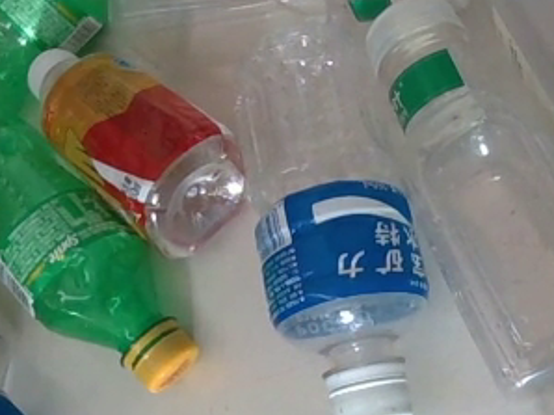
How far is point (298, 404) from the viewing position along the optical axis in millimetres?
317

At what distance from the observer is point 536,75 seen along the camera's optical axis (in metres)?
0.269

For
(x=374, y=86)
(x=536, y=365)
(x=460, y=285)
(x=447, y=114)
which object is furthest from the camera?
(x=374, y=86)

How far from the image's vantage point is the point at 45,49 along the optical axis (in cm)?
39.0

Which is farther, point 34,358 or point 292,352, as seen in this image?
point 34,358

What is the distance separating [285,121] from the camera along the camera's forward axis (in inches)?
11.89

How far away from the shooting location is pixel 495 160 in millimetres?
253

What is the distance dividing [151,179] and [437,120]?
0.118 m

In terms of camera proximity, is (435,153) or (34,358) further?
(34,358)

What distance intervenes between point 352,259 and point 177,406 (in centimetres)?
13.2

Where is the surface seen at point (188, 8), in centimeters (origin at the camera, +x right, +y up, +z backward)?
(-3.9, 8.8, -34.0)

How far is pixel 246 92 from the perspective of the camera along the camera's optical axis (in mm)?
318

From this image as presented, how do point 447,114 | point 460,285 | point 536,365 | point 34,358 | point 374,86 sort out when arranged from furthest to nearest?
1. point 34,358
2. point 374,86
3. point 447,114
4. point 460,285
5. point 536,365

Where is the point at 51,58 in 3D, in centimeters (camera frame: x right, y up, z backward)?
(-11.4, 7.5, -38.5)

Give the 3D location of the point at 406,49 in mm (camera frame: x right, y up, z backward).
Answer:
(52, 63, -299)

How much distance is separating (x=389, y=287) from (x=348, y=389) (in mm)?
41

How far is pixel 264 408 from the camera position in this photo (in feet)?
1.060

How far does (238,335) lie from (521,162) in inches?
6.11

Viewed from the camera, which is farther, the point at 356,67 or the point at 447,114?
the point at 356,67

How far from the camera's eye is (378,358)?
267 mm

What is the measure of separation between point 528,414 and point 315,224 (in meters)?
0.113

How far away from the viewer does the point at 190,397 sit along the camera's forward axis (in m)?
0.340

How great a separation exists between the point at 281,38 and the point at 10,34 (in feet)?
0.503
